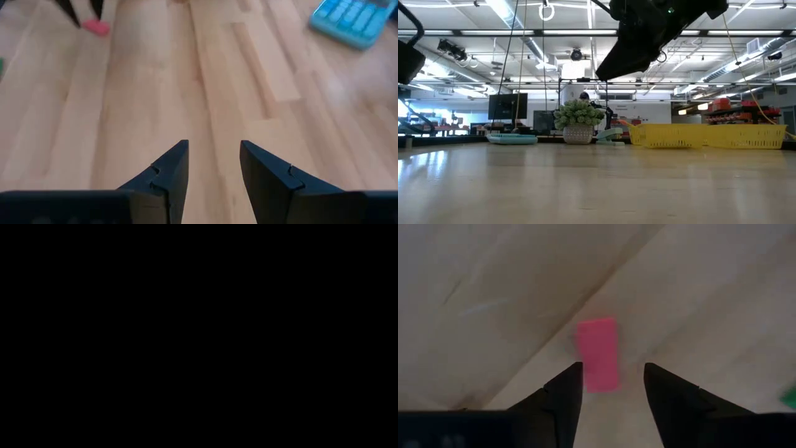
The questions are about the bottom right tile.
The pink eraser at (598, 354) measures 2.1 cm across.
